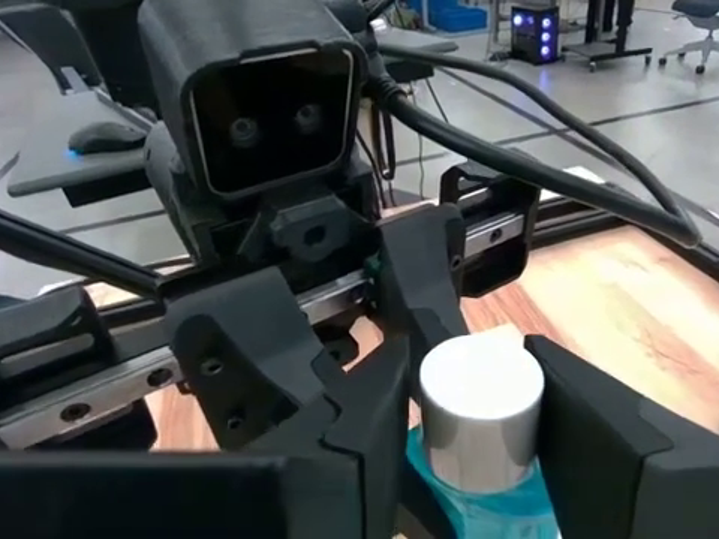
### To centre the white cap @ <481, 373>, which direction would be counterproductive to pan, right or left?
left

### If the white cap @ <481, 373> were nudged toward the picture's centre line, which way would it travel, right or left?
left

